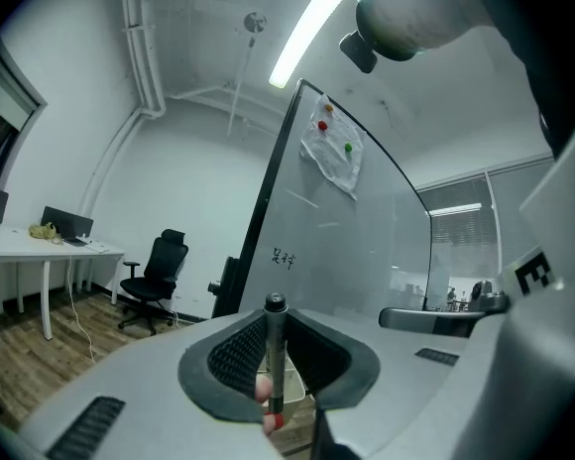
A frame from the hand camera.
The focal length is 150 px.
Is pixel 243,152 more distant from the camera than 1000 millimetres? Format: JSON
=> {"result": true}
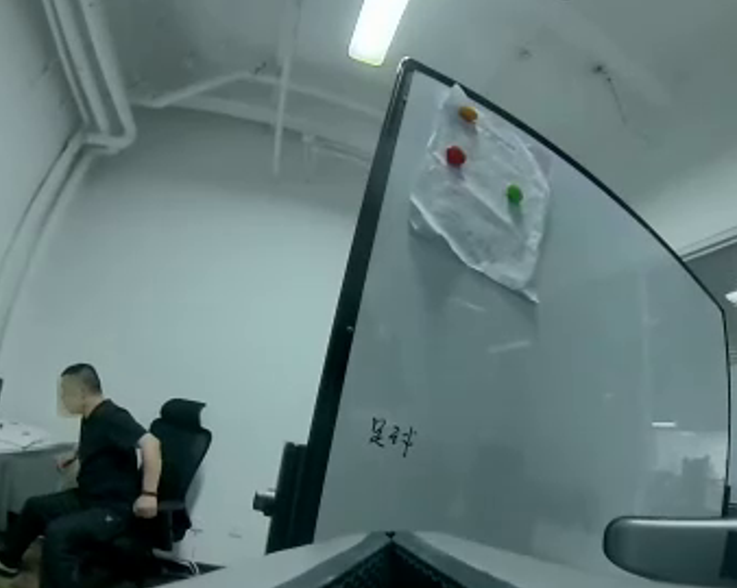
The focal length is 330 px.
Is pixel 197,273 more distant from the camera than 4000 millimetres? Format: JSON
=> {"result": false}
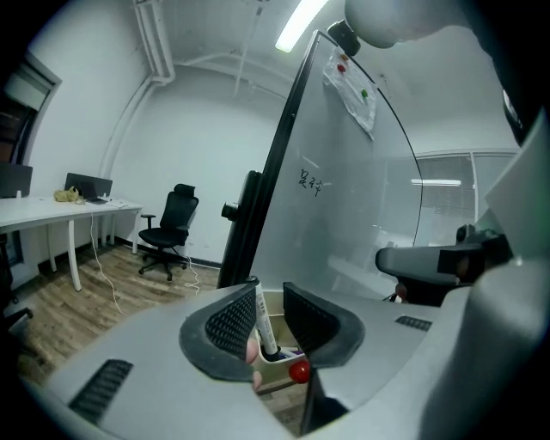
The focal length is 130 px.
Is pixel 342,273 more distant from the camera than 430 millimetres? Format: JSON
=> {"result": false}
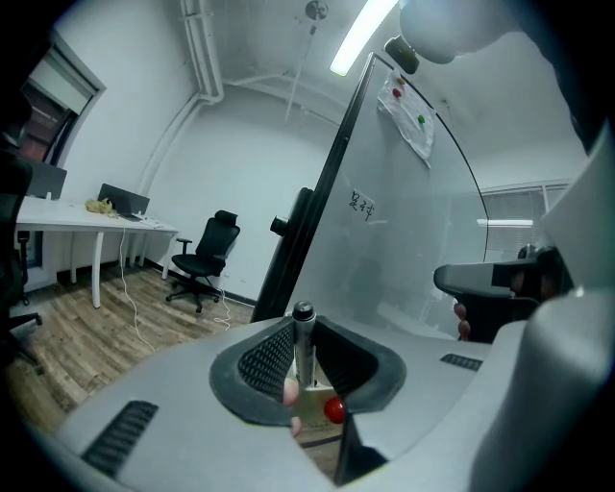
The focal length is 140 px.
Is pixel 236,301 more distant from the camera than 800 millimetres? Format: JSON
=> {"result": true}
